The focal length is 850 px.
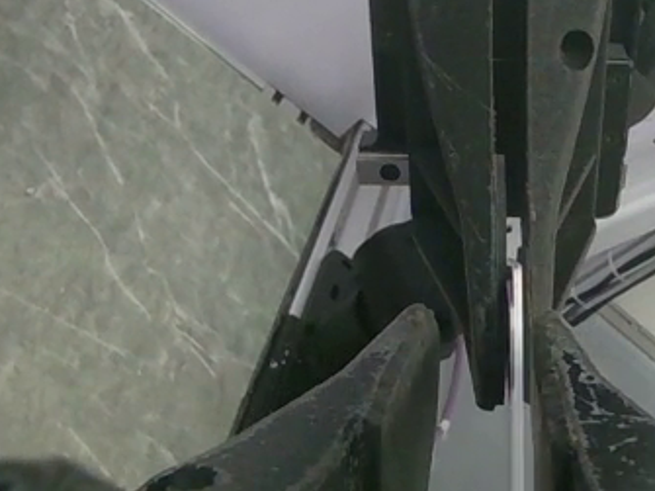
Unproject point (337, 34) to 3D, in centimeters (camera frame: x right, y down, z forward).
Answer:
(1.1, -19.5, 79.1)

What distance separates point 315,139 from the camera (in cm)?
78.7

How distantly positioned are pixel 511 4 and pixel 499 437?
1.881 feet

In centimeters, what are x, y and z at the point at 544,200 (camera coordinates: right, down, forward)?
(4.8, -1.0, 18.3)

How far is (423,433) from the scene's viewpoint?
0.411ft

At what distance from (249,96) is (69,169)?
0.203 m

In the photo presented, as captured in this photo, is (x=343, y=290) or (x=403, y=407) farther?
(x=343, y=290)

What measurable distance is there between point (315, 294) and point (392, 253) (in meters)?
0.124

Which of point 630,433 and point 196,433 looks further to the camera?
point 196,433

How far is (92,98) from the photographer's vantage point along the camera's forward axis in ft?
2.132

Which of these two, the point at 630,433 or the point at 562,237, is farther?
the point at 562,237

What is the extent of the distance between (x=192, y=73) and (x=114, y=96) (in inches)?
3.51

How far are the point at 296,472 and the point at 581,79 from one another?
13.6 centimetres

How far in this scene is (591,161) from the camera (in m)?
0.217

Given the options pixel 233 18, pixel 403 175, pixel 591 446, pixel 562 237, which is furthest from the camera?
pixel 233 18

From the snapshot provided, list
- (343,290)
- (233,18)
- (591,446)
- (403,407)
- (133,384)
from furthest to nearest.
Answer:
(233,18) → (343,290) → (133,384) → (403,407) → (591,446)

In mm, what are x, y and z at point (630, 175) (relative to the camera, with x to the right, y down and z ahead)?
(189, -44, 506)

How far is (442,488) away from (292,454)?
588 mm

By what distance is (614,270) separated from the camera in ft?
2.730

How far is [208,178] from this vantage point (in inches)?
26.60

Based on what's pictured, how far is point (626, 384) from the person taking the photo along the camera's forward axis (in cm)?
89.2

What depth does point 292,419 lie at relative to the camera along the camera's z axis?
0.312ft

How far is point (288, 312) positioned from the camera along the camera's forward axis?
0.649m
